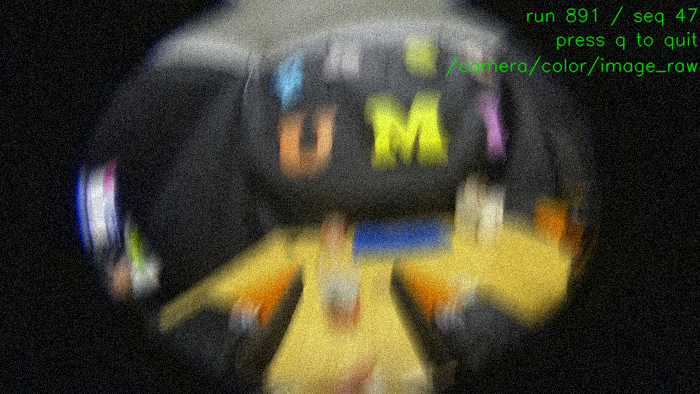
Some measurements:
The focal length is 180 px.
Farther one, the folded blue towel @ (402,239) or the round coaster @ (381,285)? folded blue towel
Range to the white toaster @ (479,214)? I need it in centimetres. 44.8
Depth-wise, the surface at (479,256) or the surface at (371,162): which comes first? surface at (479,256)
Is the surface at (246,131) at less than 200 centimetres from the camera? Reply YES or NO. YES
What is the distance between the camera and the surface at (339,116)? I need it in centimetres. 67.1
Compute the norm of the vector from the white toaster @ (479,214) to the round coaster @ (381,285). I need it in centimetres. 40.7
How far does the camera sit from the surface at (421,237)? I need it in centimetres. 48.9
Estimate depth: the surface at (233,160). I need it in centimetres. 69.6
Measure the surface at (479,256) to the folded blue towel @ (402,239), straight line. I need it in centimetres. 23.8
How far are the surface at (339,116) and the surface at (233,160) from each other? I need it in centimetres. 55.3
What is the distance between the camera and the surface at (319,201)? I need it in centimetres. 70.3
